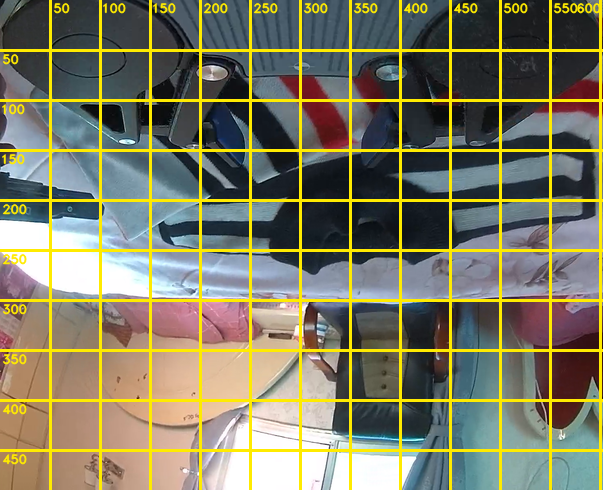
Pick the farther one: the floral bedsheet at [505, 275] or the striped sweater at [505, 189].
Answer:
The floral bedsheet
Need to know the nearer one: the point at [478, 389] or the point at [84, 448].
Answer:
The point at [478, 389]
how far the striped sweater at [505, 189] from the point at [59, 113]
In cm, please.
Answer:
Roughly 34.1 cm
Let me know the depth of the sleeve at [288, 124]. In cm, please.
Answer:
Roughly 16.7 cm
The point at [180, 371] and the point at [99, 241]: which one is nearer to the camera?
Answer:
The point at [99, 241]
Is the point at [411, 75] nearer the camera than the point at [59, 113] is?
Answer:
Yes
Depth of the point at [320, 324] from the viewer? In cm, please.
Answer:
Roughly 130.0 cm
